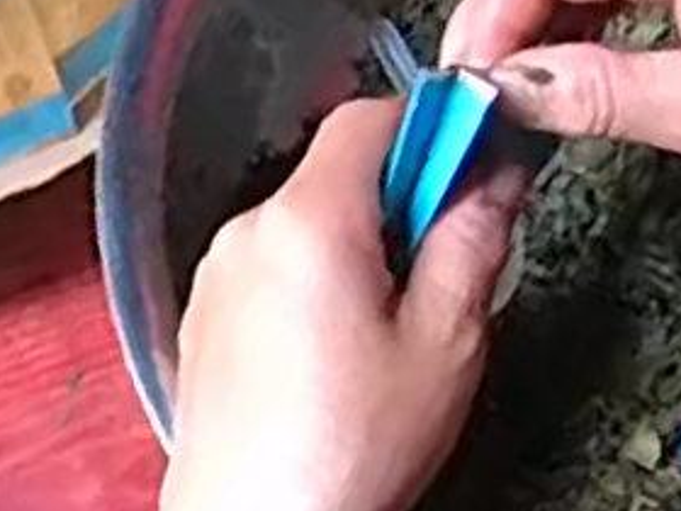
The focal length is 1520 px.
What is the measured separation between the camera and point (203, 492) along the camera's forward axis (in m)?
0.363

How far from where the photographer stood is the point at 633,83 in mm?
368

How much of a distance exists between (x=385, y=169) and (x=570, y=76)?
0.051 meters

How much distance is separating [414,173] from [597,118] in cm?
4.7

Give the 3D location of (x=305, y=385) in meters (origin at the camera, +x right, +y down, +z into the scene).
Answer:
(-0.008, 0.030, 0.354)

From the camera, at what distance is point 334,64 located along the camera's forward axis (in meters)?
0.540

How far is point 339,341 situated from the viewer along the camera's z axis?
0.353 meters

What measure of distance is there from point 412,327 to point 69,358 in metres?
0.184

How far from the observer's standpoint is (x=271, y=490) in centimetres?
35.3

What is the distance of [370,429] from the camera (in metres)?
0.352

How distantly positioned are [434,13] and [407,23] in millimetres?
10

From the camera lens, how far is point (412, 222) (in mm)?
376

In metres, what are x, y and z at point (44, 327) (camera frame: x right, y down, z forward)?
(-0.099, 0.024, 0.514)

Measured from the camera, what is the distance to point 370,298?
0.359 metres

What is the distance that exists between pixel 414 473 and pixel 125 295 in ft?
0.346

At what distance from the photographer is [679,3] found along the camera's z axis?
1.197ft

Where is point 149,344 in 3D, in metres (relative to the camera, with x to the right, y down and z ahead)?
(-0.051, 0.024, 0.410)
